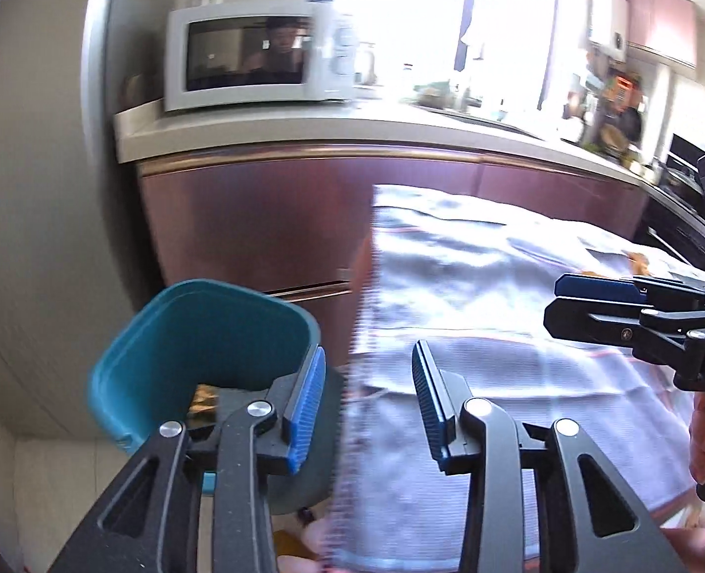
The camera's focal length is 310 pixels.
(1) The spot at pixel (157,324) is how far from the spot at pixel (600,405) (centimeters)? Roughly is fine. Digits only.
Solution: 41
(2) The spot at pixel (572,96) or the spot at pixel (157,324), farther from camera?
Solution: spot at pixel (572,96)
(3) depth of the spot at pixel (600,405)
(Unit: centimeters) Roughly is fine. Digits only.
Solution: 16
(4) Depth to the spot at pixel (154,316), please. (Unit: centimeters) Roughly is fine. Digits only.
Solution: 27
